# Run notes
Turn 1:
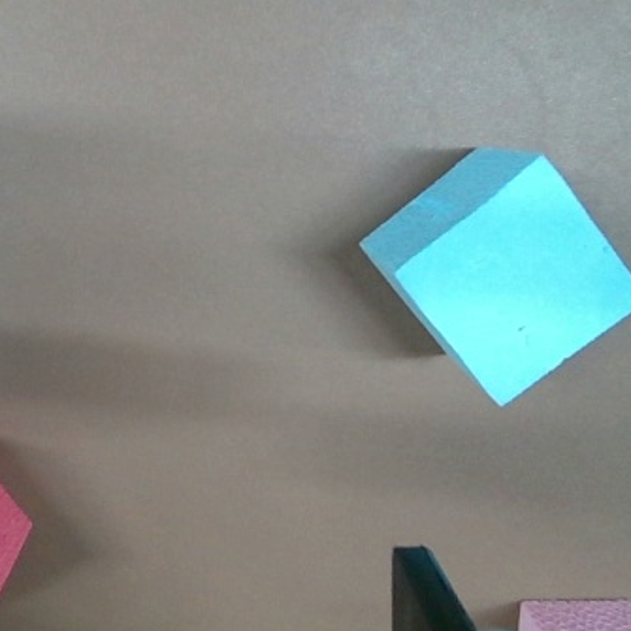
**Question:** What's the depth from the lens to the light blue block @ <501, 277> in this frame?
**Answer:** 232 mm

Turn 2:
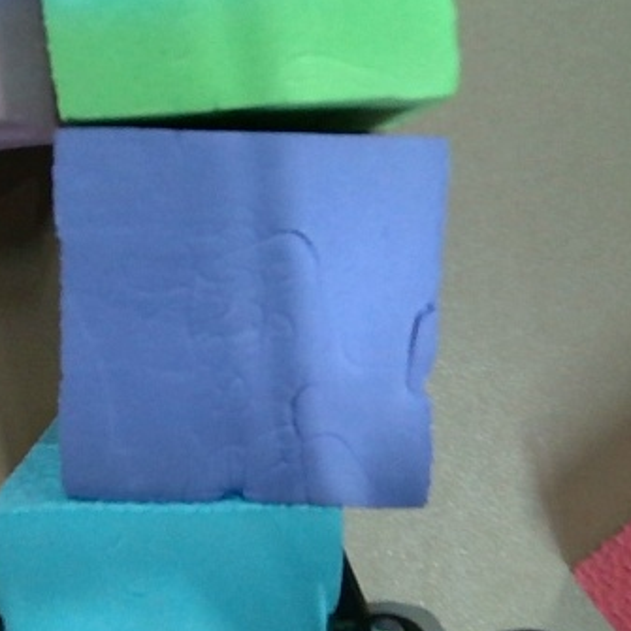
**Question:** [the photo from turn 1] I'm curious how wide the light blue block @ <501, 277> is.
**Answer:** 61 mm

